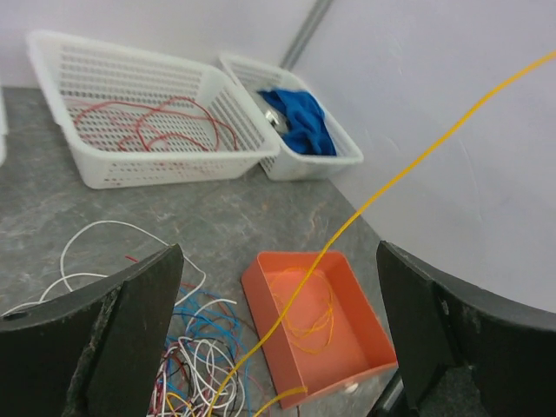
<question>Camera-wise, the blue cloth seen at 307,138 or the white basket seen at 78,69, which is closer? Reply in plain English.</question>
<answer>Of the blue cloth seen at 307,138 and the white basket seen at 78,69, nearest the camera position is the white basket.</answer>
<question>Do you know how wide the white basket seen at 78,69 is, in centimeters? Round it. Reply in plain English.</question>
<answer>The width across the white basket seen at 78,69 works out to 34 centimeters.</answer>
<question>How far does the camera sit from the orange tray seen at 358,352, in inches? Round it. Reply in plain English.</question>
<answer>The camera is separated from the orange tray seen at 358,352 by 21 inches.</answer>
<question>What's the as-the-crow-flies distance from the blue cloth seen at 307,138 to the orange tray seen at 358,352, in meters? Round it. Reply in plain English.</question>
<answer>distance from the blue cloth seen at 307,138 to the orange tray seen at 358,352 is roughly 0.43 meters</answer>
